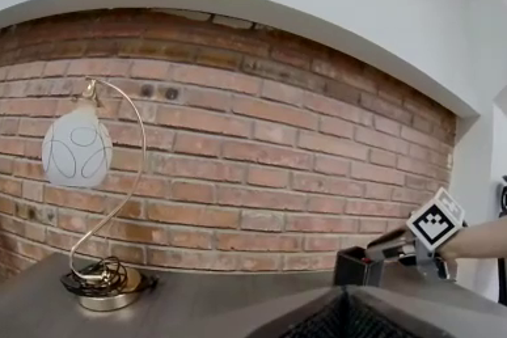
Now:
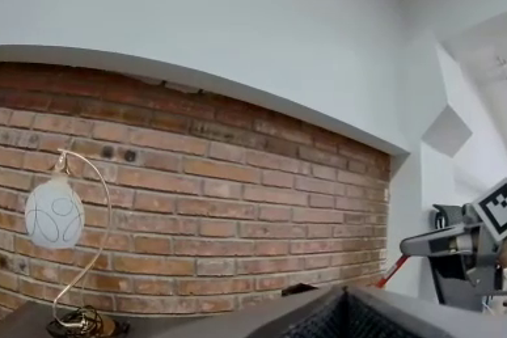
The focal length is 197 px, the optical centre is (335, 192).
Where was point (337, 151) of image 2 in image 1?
[402, 104]
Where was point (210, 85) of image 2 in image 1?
[262, 16]
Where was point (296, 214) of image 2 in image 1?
[355, 169]
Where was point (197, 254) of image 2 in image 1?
[242, 205]
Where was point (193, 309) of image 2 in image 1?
[233, 266]
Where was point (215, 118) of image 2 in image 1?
[269, 55]
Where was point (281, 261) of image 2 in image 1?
[334, 220]
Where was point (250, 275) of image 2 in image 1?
[300, 233]
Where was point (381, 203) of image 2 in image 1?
[444, 170]
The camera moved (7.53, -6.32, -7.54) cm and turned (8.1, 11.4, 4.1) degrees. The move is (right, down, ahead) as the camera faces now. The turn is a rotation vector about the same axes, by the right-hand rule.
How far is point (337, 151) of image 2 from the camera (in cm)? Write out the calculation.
Same point in image 1: (402, 104)
Lens distortion: too large to triangulate
Depth by eye ≈ 83.0 cm
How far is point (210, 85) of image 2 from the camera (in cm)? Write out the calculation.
Same point in image 1: (262, 16)
Lens distortion: too large to triangulate
Depth by eye ≈ 46.7 cm
